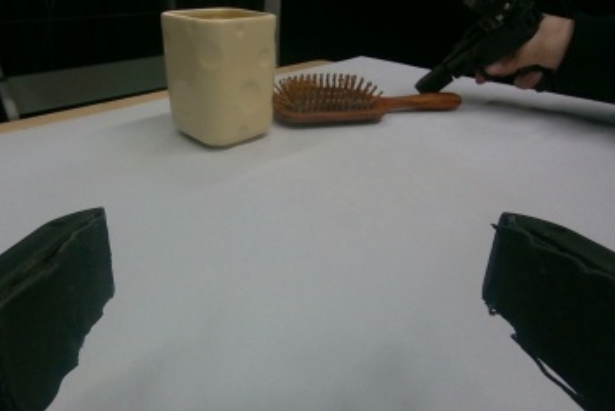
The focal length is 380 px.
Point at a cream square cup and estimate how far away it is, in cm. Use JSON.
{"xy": [219, 39], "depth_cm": 30.1}
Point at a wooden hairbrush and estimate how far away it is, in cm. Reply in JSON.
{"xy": [315, 98], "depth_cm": 40.5}
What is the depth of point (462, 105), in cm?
49.0
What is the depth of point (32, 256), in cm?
6.4
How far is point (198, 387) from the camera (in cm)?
15.5
